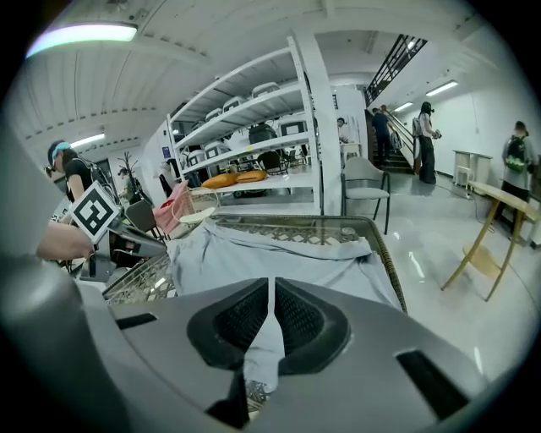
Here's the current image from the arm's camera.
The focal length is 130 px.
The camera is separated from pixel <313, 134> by 922 mm.
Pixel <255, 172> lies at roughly 1462 mm from the camera.
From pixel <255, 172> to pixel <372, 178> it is 1345 mm.
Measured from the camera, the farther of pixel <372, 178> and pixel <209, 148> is pixel <209, 148>.
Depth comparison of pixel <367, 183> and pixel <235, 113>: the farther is pixel <367, 183>.
